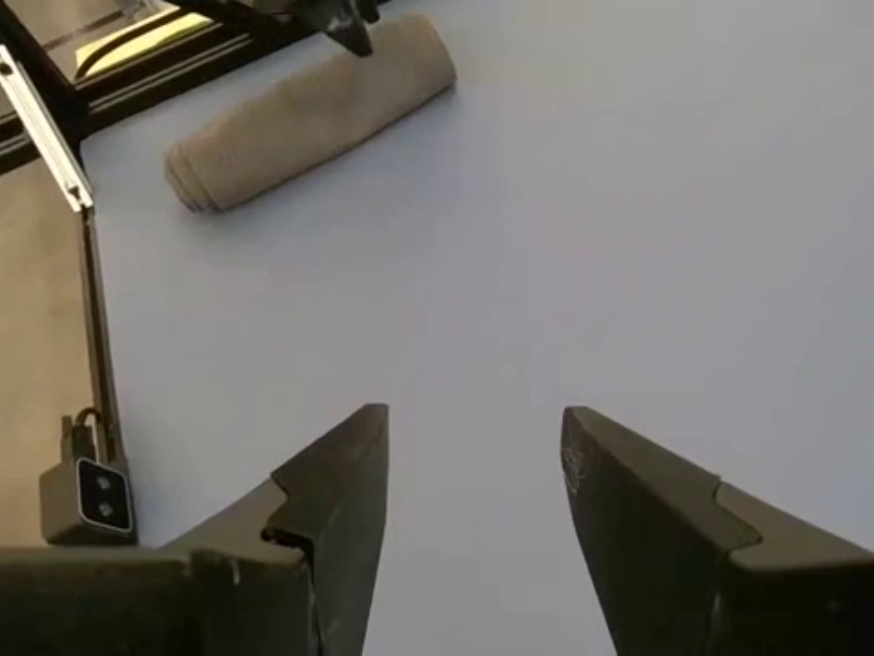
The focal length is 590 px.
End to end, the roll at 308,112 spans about 264 mm.
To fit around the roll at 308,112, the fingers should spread 76 mm.
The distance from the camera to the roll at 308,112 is 502 mm.
